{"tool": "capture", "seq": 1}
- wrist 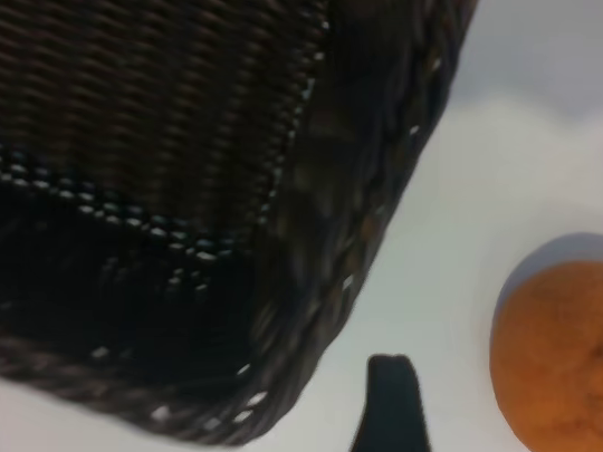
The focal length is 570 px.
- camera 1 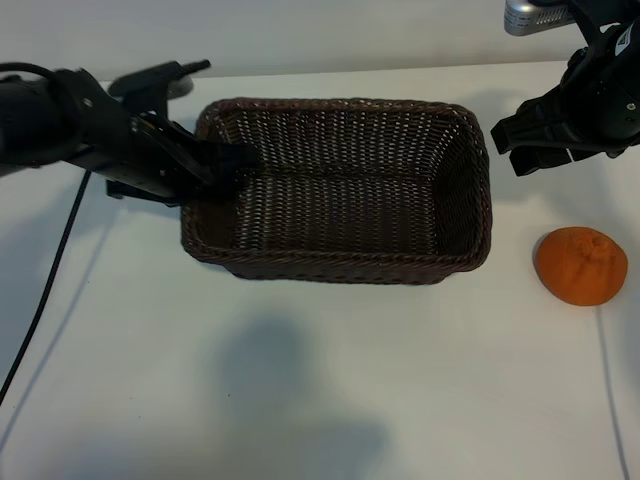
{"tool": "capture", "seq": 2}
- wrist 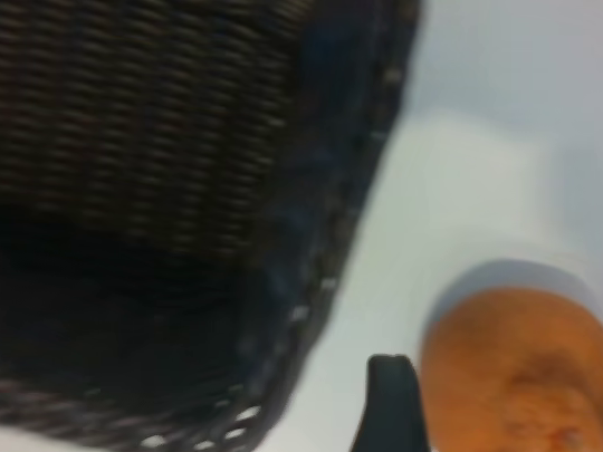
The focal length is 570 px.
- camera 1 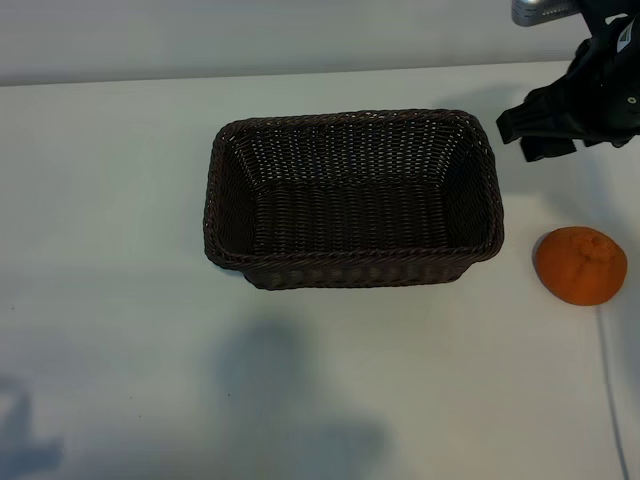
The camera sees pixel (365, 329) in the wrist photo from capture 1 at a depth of 259 mm.
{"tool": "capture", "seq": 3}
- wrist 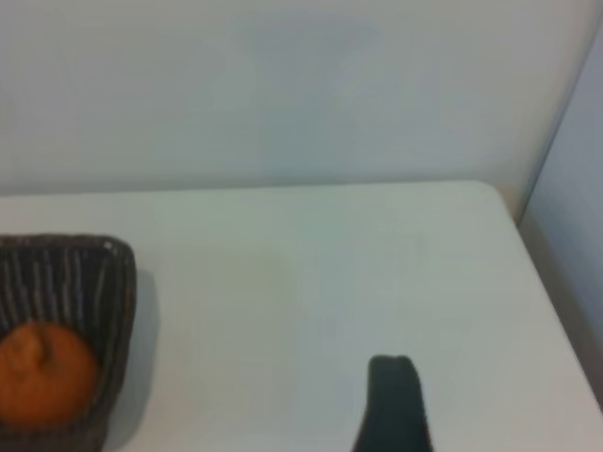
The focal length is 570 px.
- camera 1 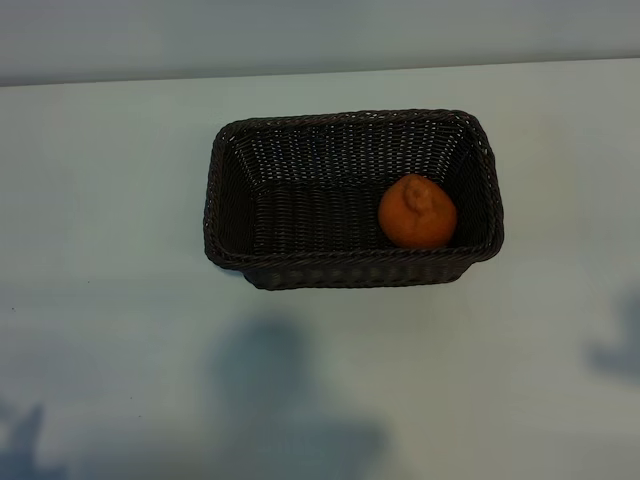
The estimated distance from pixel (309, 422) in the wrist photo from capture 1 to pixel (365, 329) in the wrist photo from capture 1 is 50 mm.
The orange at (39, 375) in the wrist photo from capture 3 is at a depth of 429 mm.
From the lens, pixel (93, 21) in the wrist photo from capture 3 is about 551 mm away.
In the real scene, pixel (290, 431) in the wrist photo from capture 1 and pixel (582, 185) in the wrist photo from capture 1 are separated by 168 mm, point to point.
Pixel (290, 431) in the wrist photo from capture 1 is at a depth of 266 mm.
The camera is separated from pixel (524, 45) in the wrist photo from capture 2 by 240 mm.
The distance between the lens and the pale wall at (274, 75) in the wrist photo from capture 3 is 606 mm.
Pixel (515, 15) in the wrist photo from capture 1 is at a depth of 242 mm.
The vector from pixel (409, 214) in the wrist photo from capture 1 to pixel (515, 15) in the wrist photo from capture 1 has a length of 94 mm.
